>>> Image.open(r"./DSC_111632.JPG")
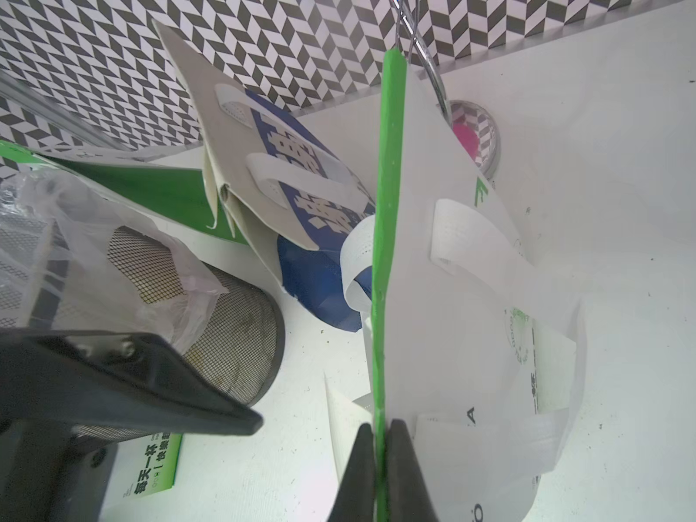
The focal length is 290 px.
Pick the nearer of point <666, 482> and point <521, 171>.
Point <666, 482>.
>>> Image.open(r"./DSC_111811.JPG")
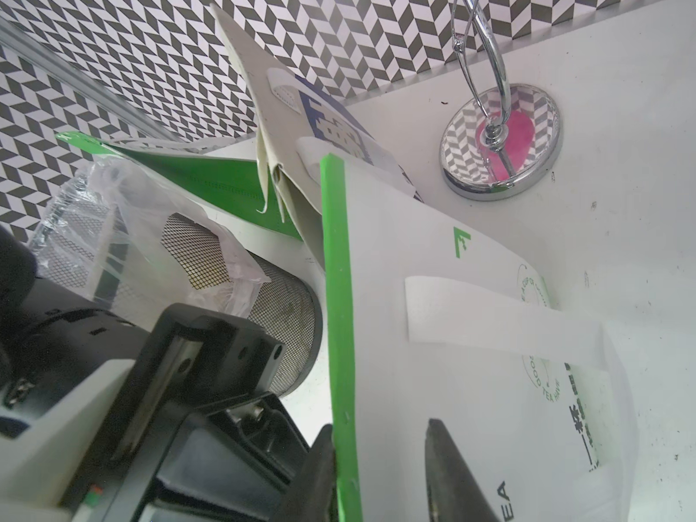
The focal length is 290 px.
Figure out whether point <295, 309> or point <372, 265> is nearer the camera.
Point <372, 265>.
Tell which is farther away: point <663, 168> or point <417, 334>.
Point <663, 168>.
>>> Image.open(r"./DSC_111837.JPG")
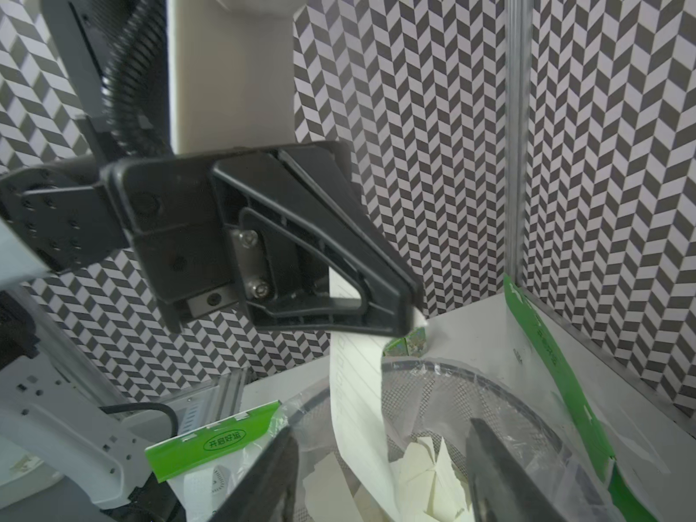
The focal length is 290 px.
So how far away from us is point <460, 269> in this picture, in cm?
72.0 cm.
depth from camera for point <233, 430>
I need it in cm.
28.3 cm.
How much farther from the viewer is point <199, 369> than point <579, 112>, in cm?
25.3 cm.
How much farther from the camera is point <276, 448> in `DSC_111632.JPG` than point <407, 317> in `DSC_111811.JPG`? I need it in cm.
30.8 cm.
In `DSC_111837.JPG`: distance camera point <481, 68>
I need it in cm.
54.6 cm.
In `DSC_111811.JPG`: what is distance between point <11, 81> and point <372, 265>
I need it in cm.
92.3 cm.
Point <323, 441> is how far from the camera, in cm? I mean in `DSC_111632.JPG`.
38.3 cm.
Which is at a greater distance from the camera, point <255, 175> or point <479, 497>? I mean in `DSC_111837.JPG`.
Point <255, 175>.
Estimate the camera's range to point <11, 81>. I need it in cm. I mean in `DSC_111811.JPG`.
62.2 cm.
